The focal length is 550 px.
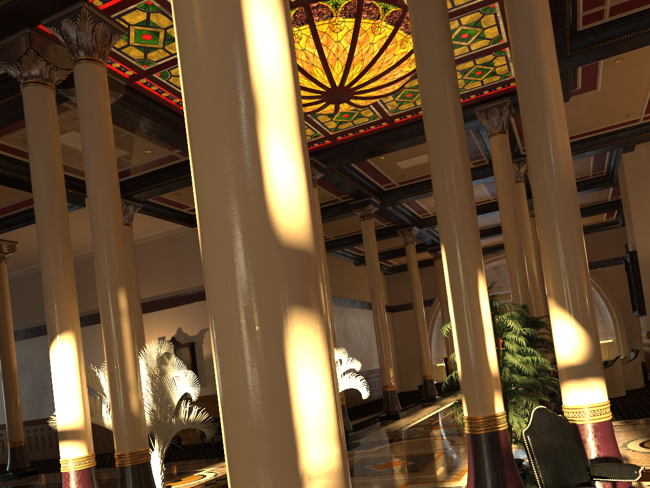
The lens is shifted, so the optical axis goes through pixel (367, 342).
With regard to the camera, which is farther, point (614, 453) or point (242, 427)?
point (614, 453)

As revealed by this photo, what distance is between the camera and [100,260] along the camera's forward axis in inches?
241

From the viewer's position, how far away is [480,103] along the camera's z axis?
10.6 meters

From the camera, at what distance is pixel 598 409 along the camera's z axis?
4350 millimetres

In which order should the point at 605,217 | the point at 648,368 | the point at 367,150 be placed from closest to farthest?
the point at 367,150
the point at 648,368
the point at 605,217

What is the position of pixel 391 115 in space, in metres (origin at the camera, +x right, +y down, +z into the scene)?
(0.38, -4.36, 10.59)

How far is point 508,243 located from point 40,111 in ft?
24.3

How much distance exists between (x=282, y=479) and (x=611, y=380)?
12.0 m

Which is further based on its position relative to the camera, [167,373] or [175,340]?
[175,340]

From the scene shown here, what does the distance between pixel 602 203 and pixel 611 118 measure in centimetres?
842

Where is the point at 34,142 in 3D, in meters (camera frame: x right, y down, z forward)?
(-3.96, -2.35, 6.49)

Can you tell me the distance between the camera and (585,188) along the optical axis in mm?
17023

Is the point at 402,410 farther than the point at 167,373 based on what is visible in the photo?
Yes

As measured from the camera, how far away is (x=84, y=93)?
6.21 metres

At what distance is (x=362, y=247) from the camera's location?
22.0 m

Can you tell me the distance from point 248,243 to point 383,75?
24.9ft

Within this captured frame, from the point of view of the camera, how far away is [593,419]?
171 inches

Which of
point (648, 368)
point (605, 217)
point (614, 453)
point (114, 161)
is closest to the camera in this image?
point (614, 453)

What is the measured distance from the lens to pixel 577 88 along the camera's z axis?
34.8 ft

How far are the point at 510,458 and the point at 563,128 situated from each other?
274 centimetres

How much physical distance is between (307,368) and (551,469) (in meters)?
1.98

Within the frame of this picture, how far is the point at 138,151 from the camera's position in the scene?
10609 millimetres

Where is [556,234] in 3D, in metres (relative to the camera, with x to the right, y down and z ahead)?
(1.50, -0.86, 4.44)
